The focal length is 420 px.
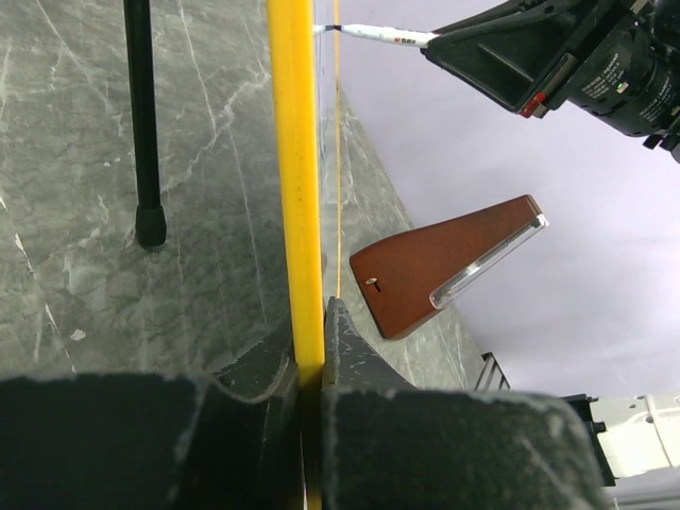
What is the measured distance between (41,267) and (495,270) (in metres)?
0.657

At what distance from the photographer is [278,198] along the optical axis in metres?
0.425

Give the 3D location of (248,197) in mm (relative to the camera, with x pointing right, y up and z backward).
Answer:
(-84, 56, -385)

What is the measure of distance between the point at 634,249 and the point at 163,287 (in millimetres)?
660

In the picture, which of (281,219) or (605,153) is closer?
(281,219)

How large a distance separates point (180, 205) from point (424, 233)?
248 mm

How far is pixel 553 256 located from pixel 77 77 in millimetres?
667

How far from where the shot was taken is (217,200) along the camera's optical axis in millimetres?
349

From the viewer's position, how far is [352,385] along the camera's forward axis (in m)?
0.074

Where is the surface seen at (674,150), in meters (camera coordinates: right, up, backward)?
(0.279, 0.089, -0.342)

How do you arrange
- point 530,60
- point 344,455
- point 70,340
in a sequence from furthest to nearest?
point 530,60 > point 70,340 > point 344,455

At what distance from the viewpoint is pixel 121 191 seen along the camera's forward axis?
0.276 metres

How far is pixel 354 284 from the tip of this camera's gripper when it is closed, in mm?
320

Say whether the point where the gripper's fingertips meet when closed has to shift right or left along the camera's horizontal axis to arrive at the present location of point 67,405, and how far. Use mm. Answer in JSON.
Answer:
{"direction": "left", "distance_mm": 16}

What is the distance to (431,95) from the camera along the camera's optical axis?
2.360 feet

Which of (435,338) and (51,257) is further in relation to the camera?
(435,338)

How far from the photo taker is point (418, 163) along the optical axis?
0.749 metres

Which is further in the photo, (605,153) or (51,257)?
(605,153)

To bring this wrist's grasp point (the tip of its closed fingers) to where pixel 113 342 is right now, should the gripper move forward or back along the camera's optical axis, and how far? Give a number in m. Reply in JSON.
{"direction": "forward", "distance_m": 0.078}

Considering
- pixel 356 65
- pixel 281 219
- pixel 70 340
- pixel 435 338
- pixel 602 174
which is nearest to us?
pixel 70 340

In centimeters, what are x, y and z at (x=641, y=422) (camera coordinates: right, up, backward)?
(28.6, -15.5, -38.8)

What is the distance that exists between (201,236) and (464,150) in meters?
0.533

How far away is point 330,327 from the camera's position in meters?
0.110

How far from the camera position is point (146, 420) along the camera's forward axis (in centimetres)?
3.2

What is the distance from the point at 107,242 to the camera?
0.252 meters

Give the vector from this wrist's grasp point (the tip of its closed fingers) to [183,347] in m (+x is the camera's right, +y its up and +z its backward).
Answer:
(-0.092, -0.039, -0.112)

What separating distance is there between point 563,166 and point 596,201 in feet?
0.238
